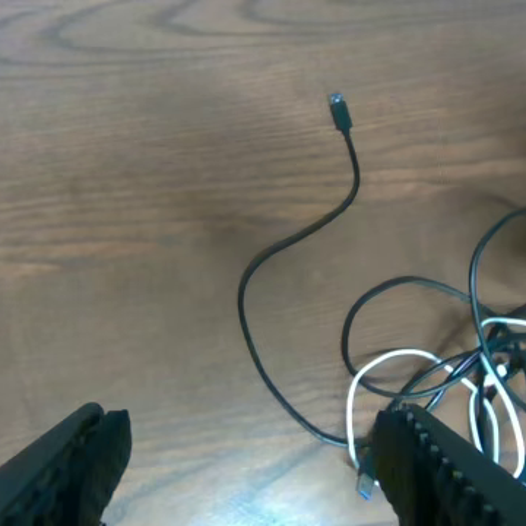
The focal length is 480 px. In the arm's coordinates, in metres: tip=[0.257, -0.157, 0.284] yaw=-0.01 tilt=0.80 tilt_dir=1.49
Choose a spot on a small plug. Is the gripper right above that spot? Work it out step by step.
Small plug: at (339, 107)
Spot straight below the gripper: (224, 431)
Gap right in the picture ≈ 0.106 m
Gap up in the picture ≈ 0.303 m
Picture right, in the arm's axes = (cos(yaw), sin(yaw)) = (cos(-0.01), sin(-0.01)) = (1.000, -0.010)
Picture up, in the arm's axes = (-sin(yaw), cos(yaw)) = (0.010, 1.000)
Move = gap right * picture right + gap up * picture up = 0.106 * (1.000, -0.010) + 0.303 * (0.010, 1.000) = (0.109, 0.302) m
New position = tip + move = (0.257, -0.157) + (0.109, 0.302) = (0.366, 0.145) m
Length of the move = sqrt(0.109^2 + 0.302^2) = 0.321 m
Lined up (within 0.02 m)? 0.321 >= 0.02, so no
